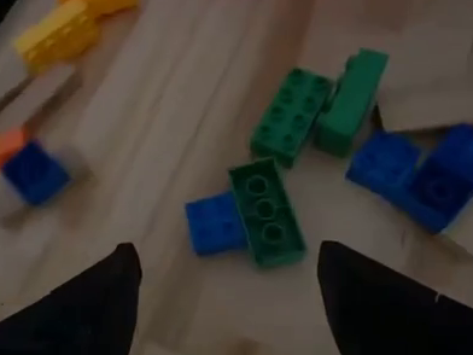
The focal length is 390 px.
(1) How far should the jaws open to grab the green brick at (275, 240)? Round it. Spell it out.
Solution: Three centimetres.
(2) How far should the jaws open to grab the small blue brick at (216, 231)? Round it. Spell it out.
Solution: Three centimetres.
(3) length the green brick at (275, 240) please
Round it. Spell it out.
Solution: Seven centimetres.
